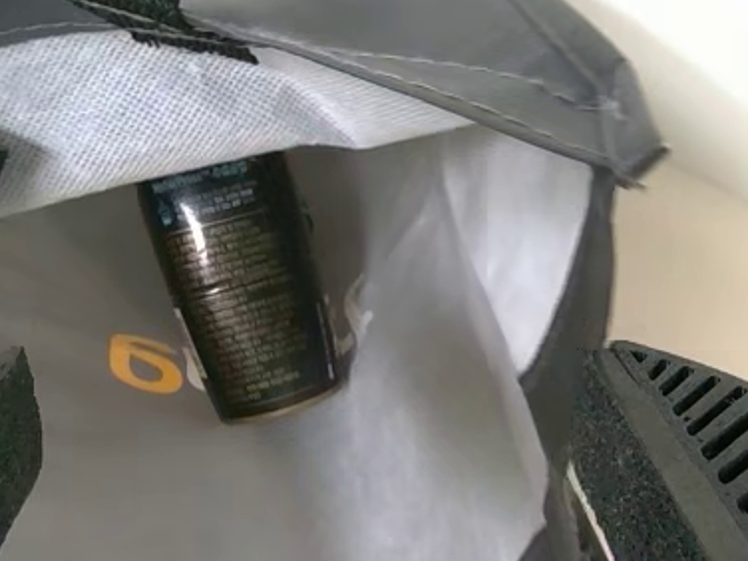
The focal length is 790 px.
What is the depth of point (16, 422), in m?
0.108
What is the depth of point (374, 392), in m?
0.345
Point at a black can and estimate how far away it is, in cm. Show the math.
Pixel: (225, 223)
Endpoints: (177, 309), (313, 264)
Span in the image = √((313 − 177)² + (309 − 264)²) = 143 px
Actual span ≈ 6.1 cm
Depth = focal length × actual span / span in the image = 790 × 6.1 / 143 = 33.7 cm
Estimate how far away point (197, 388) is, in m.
0.382
